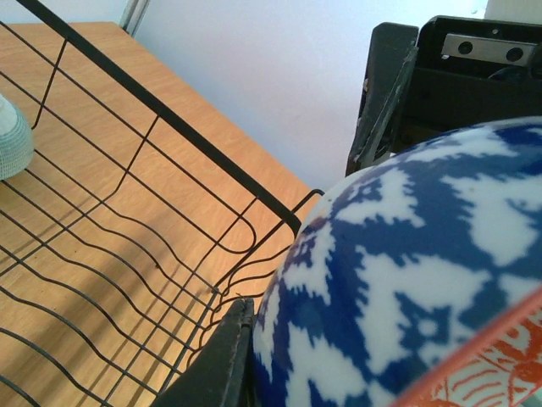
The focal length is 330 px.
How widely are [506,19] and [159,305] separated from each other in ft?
1.22

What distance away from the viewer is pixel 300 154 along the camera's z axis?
81.0 centimetres

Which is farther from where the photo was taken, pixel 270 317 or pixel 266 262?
pixel 266 262

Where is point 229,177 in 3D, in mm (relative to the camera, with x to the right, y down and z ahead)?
(-71, -43, 608)

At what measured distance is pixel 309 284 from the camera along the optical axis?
62 mm

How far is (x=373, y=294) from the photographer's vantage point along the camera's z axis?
0.05m

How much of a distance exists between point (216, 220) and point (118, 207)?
0.483ft

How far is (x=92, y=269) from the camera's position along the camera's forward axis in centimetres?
33.7

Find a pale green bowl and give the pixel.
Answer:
[13, 136]

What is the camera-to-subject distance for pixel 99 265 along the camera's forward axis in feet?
1.15

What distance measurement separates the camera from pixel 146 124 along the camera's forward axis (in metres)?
0.56

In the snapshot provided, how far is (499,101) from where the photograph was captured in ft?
0.51

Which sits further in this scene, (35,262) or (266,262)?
(266,262)

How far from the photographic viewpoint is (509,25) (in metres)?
0.15

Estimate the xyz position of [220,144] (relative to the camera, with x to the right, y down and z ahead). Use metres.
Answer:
(-0.095, -0.113, 0.664)

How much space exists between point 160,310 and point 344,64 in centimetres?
59.7

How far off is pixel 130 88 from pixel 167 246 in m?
0.18

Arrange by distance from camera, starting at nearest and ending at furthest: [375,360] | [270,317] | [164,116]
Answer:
[375,360] → [270,317] → [164,116]
